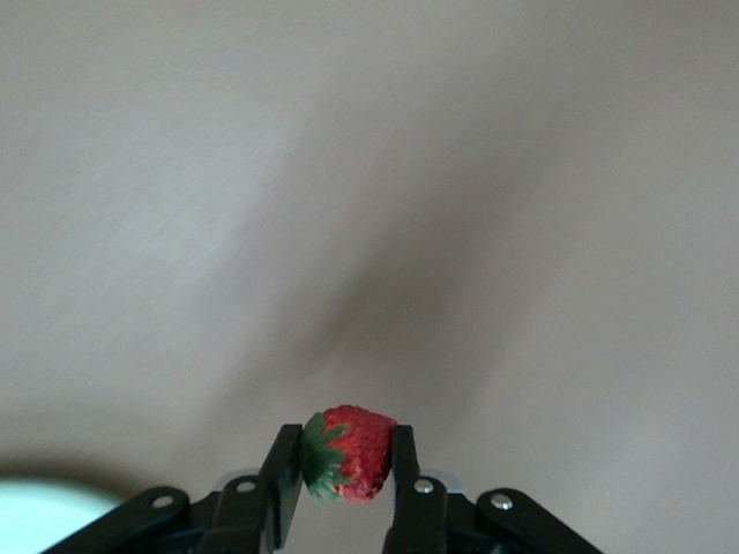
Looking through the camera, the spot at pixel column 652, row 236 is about twenty-eight centimetres away.
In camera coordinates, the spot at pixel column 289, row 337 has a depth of twenty-four centimetres.
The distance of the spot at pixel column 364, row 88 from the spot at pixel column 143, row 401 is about twenty centimetres.
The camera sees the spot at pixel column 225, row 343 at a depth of twenty-four centimetres.
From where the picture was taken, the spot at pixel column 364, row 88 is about twenty-three centimetres away.
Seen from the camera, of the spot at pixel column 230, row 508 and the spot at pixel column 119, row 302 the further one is the spot at pixel column 119, row 302.
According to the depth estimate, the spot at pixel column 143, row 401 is twenty-three centimetres from the camera.
